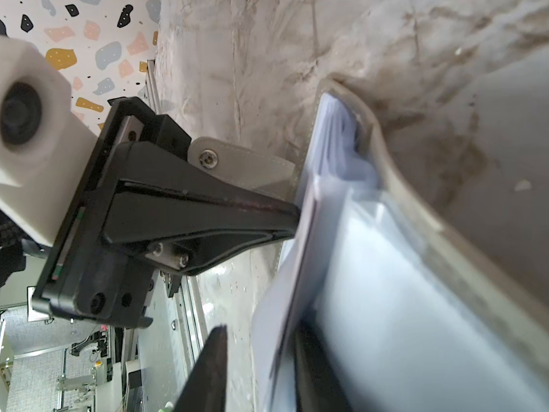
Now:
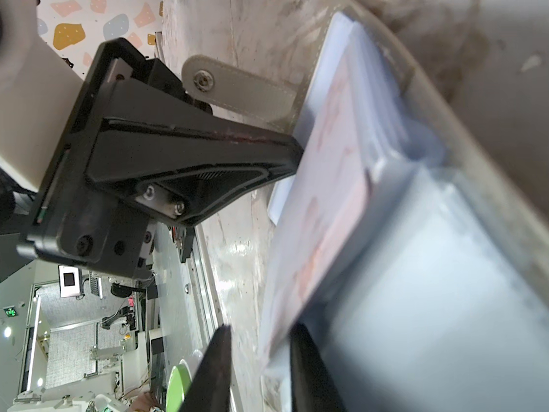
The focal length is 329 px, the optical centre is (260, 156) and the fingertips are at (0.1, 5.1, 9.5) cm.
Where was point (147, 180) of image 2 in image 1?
[159, 241]
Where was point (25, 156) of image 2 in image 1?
[45, 217]
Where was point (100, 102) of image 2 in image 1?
[115, 161]
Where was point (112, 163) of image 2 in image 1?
[128, 225]
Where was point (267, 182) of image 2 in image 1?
[269, 242]
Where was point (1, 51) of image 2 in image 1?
[39, 135]
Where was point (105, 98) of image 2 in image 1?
[121, 159]
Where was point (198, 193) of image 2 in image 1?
[202, 246]
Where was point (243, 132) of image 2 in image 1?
[251, 199]
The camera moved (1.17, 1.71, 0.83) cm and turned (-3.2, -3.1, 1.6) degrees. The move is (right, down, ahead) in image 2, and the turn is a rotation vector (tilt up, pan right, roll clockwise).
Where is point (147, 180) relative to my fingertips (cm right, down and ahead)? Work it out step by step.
In image 1: (159, 241)
Lens distortion: small, but non-square pixels can throw off triangulation
Depth ≈ 12.6 cm
Right of the camera = (x - centre x) * depth / focal length = (147 - 260) * 12.6 / 329 = -4.3 cm
Down from the camera = (y - centre y) * depth / focal length = (180 - 156) * 12.6 / 329 = 0.9 cm
Offset = (right, down, depth) - fingertips = (-4.3, 0.9, 12.6) - (0.1, 5.1, 9.5) = (-4.4, -4.2, 3.1) cm
Would the fingertips close on that exact spot? no
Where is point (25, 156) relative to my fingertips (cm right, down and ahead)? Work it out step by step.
In image 1: (45, 217)
Lens distortion: small, but non-square pixels can throw off triangulation
Depth ≈ 12.5 cm
Right of the camera = (x - centre x) * depth / focal length = (25 - 260) * 12.5 / 329 = -8.9 cm
Down from the camera = (y - centre y) * depth / focal length = (156 - 156) * 12.5 / 329 = 0.0 cm
Offset = (right, down, depth) - fingertips = (-8.9, 0.0, 12.5) - (0.1, 5.1, 9.5) = (-9.0, -5.1, 3.0) cm
Would the fingertips close on that exact spot? no
